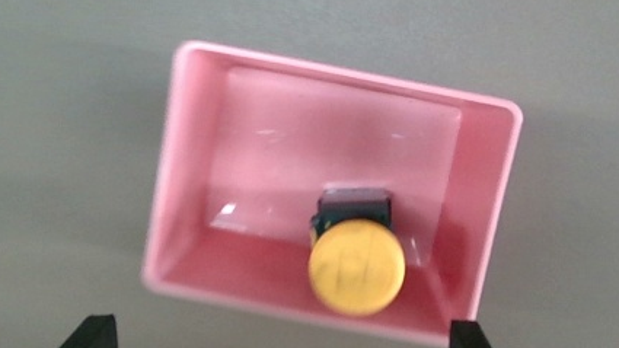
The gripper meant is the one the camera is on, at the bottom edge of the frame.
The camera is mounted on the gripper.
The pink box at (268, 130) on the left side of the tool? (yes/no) Yes.
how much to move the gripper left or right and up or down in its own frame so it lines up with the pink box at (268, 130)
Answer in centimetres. 1.8 cm to the left; 4.3 cm up.
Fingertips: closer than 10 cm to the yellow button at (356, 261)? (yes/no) Yes.
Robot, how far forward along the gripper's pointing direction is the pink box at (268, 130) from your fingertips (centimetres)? ~14.3 cm.
